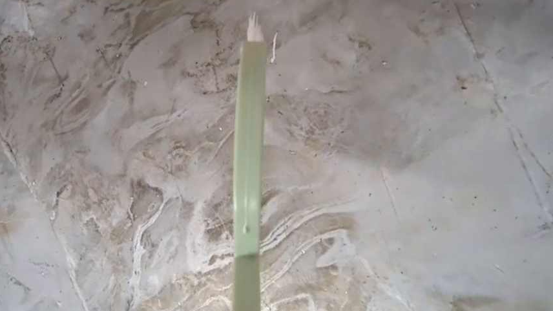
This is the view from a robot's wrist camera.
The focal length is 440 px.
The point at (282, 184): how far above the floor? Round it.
Its height is 0 cm.
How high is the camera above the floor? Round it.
It's 28 cm up.
